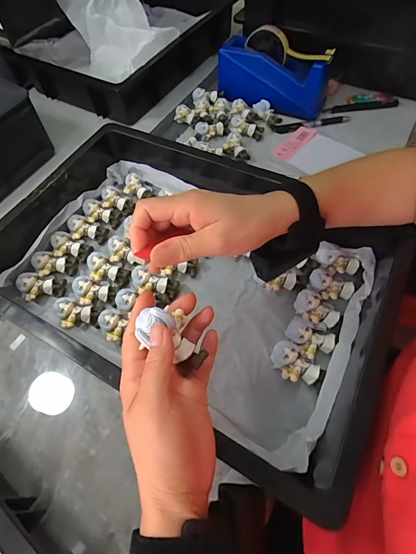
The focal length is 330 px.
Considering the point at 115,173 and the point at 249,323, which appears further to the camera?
the point at 115,173

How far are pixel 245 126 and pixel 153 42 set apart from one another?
234 millimetres

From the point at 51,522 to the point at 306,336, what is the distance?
305 millimetres

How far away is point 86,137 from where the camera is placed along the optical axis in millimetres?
612

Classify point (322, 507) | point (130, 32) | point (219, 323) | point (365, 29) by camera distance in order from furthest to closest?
point (130, 32)
point (365, 29)
point (219, 323)
point (322, 507)

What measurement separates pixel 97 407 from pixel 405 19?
648 mm

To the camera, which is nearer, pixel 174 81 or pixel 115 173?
pixel 115 173

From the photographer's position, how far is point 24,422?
37.3 centimetres

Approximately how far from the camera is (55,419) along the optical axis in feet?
1.23

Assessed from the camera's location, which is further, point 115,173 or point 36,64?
point 36,64

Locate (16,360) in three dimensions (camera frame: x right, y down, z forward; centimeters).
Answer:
(-23.5, 10.0, 40.7)

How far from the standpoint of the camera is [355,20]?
1.533ft

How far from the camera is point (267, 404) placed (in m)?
0.37

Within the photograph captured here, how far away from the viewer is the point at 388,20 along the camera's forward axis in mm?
452

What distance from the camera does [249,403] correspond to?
1.208 ft

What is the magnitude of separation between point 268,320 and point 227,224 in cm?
19.2

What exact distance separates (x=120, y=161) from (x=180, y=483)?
45.9cm

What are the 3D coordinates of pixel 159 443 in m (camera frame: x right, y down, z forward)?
(-0.030, 0.100, 0.211)

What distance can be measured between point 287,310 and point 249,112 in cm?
36.8

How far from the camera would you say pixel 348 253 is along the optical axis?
0.42m

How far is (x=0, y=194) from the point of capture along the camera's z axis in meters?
0.53

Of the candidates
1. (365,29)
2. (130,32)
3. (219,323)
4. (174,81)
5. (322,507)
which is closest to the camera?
(322,507)

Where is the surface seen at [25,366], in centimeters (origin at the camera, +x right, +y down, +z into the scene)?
(-22.1, 10.7, 40.4)
